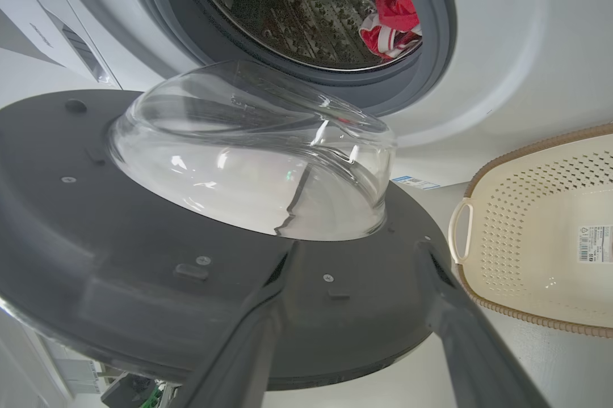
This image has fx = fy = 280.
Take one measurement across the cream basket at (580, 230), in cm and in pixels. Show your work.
Physical size: about 23.6 cm
Edge pixels: (580, 130), (580, 333)
Apparent size = 333 - 130 = 203 px
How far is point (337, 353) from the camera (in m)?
0.151
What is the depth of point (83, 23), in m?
0.345
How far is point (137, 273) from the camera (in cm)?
14.0
